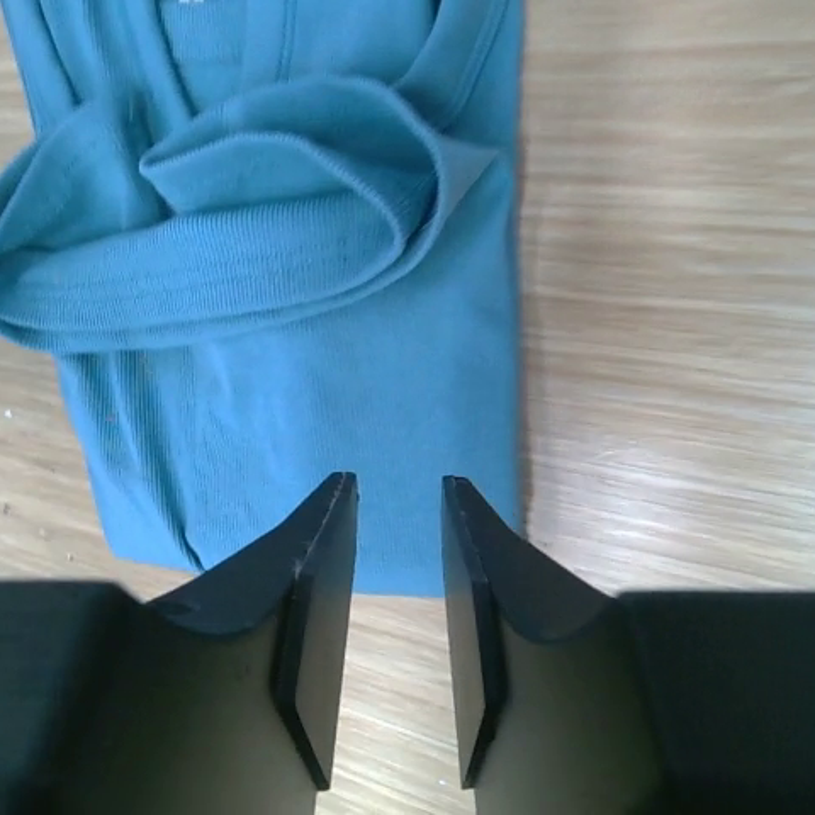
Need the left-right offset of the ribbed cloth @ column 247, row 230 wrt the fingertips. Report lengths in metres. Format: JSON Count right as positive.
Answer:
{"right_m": -0.046}
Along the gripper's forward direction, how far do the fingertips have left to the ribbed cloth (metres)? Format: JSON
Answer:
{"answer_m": 0.086}
